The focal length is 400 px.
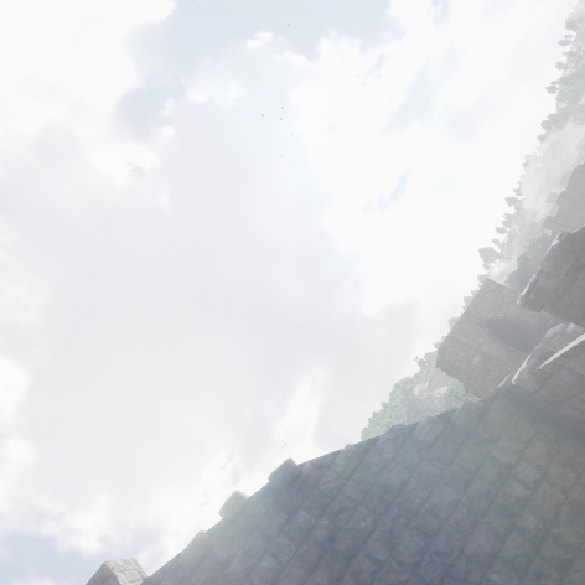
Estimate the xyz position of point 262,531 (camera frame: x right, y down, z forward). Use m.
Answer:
(-0.69, 5.22, 8.24)

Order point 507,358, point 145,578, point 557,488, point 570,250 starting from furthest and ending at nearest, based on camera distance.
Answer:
point 507,358 → point 145,578 → point 557,488 → point 570,250

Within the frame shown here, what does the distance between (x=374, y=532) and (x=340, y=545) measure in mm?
759

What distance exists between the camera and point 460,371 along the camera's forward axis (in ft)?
93.4

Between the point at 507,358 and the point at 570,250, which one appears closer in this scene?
the point at 570,250

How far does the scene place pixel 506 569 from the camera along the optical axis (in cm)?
725

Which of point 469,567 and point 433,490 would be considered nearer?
point 469,567

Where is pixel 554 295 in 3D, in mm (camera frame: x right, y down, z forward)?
(3366, 81, 5447)

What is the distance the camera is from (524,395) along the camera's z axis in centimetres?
862

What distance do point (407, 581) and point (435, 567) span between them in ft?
2.00

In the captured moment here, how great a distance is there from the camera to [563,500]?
7734 mm

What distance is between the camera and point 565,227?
6209cm

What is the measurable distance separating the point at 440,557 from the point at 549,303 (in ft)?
17.4

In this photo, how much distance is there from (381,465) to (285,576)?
3005 mm

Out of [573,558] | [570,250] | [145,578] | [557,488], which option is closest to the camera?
[570,250]

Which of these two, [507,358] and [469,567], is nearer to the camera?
[469,567]

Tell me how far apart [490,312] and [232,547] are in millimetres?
24374

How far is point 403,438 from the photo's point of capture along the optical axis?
8823mm

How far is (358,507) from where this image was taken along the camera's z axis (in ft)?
26.8

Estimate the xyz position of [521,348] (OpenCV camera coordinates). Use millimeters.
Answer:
(17123, 4496, 31301)

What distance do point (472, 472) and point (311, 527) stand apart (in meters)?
3.52

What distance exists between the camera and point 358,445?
8.89 metres

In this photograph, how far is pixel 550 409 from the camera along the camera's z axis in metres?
8.35
